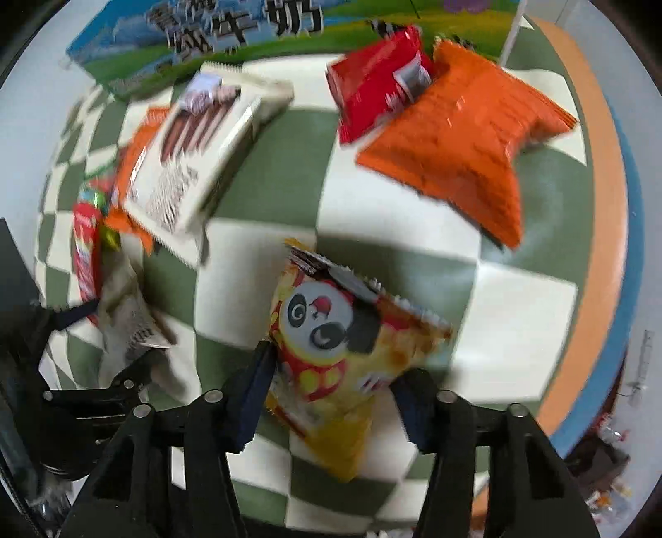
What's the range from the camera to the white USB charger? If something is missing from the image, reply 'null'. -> null
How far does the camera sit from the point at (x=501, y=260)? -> 9 centimeters
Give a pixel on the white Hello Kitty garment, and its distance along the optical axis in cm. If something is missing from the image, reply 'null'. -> null
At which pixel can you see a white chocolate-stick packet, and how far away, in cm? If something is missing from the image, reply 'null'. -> (x=198, y=145), 11 centimeters
